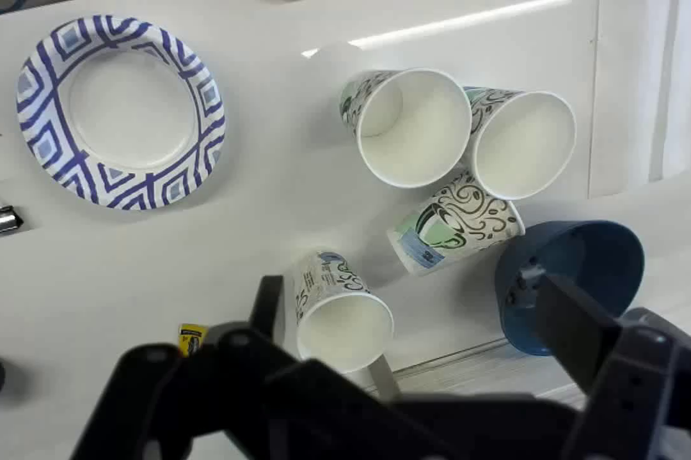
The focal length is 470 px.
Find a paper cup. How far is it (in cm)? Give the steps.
Position in the image: (345, 321)
Opposite edges: (293, 275), (372, 362)
Size in pixels = sqrt((372 - 293)^2 + (362 - 275)^2) = 118 px
Physical size: about 11.9 cm
Depth = focal length * physical size / size in pixels = 470 * 11.9 / 118 = 47.4 cm
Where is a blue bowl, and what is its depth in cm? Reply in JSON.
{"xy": [587, 250], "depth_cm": 57.3}
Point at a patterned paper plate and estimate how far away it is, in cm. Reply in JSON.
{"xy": [120, 109], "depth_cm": 39.3}
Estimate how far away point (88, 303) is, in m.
0.467
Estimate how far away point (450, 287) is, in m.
0.561
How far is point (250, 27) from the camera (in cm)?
38.9
